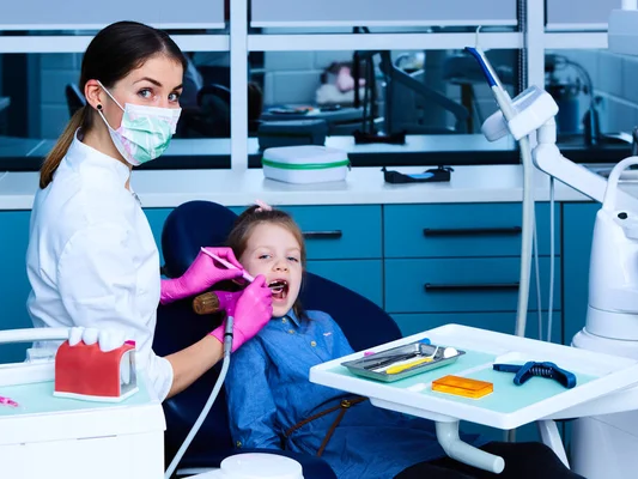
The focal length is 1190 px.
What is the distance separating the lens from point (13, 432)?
1468mm

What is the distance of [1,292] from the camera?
339cm

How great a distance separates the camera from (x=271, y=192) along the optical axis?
341 cm

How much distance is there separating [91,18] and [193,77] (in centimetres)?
54

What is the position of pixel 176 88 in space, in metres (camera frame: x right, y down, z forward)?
(-0.27, -0.29, 2.25)

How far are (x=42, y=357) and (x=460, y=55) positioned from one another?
2993mm

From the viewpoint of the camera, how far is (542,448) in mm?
2259

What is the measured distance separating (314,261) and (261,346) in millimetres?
978

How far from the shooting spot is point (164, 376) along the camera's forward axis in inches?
82.8

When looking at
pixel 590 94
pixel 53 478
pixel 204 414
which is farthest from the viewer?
pixel 590 94

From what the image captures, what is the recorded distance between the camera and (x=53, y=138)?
4697 mm

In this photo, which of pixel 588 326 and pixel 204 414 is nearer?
pixel 204 414

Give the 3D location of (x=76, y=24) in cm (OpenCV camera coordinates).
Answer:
(-80, -71, 394)

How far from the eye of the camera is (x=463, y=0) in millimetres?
4040

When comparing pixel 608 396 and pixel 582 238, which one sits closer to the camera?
pixel 608 396

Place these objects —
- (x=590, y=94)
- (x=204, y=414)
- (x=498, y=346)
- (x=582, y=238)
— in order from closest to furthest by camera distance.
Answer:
(x=204, y=414) < (x=498, y=346) < (x=582, y=238) < (x=590, y=94)

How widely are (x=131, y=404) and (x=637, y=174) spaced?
7.79ft

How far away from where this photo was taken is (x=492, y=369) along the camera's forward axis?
2.14 meters

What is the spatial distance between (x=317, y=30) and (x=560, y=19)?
0.83 metres

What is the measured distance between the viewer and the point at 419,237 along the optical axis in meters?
3.47

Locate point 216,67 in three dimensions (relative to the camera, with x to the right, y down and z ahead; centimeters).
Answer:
(-39, -65, 455)

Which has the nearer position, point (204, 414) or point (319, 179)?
point (204, 414)

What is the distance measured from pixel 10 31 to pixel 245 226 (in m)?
1.76
